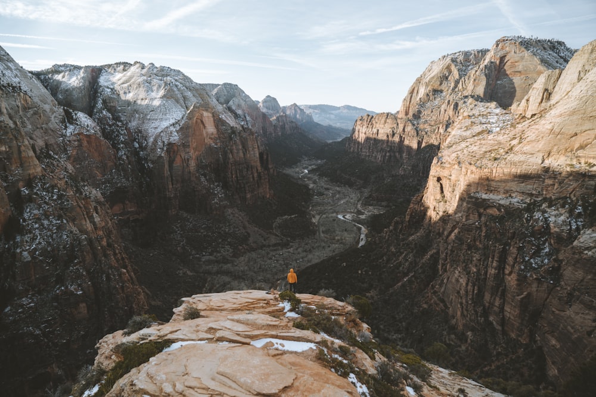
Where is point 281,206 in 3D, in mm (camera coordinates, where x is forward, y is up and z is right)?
(72500, -1901, -4022)

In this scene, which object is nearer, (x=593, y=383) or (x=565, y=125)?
(x=593, y=383)

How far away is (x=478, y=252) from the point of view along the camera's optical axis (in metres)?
25.7

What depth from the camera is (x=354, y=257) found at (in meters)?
43.8

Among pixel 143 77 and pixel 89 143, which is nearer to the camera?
pixel 89 143

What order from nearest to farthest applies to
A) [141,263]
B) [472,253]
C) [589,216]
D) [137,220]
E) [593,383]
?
1. [593,383]
2. [589,216]
3. [472,253]
4. [141,263]
5. [137,220]

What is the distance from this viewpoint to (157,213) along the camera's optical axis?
53.1m

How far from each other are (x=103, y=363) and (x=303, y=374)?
853 centimetres

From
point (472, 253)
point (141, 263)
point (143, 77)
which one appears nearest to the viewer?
point (472, 253)

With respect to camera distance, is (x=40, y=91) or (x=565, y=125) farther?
(x=40, y=91)

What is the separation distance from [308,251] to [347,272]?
15.8 m

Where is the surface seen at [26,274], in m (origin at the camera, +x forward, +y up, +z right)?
(20.92, -5.40, -19.23)

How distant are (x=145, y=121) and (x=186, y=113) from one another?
25.0 ft

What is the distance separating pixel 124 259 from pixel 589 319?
3660 centimetres

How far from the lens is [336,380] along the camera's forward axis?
9945mm

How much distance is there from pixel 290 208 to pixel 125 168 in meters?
36.9

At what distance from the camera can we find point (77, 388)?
440 inches

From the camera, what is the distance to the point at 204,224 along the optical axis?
5475 centimetres

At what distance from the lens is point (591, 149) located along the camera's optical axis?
65.5ft

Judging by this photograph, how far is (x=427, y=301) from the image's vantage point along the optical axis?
97.4ft

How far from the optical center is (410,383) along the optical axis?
529 inches

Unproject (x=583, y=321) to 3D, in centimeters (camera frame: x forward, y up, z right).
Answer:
(1622, -677, 1569)

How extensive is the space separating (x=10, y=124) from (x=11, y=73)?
71.1 feet
